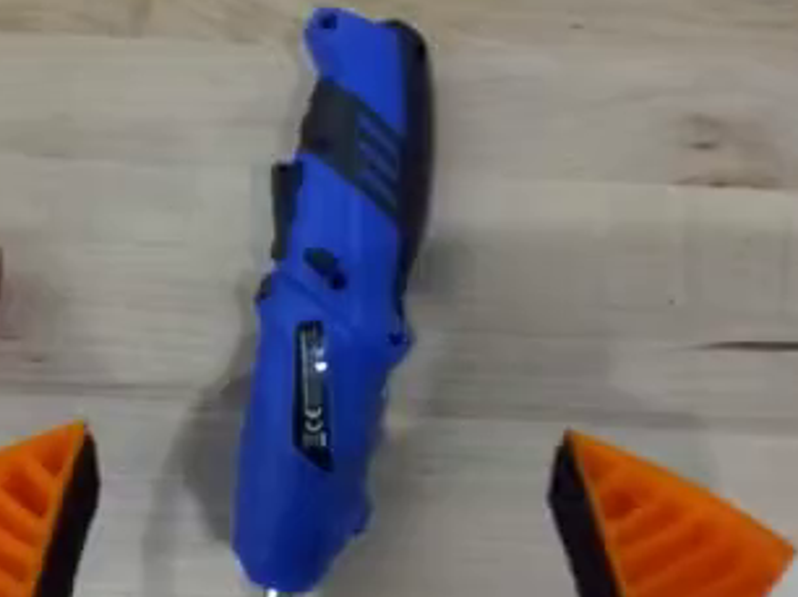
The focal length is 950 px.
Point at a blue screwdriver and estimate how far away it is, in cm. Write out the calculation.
Position in the image: (353, 183)
Edges: (300, 594), (370, 22)
Span in the image = √((370 − 300)² + (594 − 22)²) = 576 px
Real span ≈ 19.7 cm
Depth = focal length × real span / span in the image = 950 × 19.7 / 576 = 32.5 cm
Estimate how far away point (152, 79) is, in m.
0.360
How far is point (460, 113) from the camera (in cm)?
35.8
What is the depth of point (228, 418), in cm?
36.7
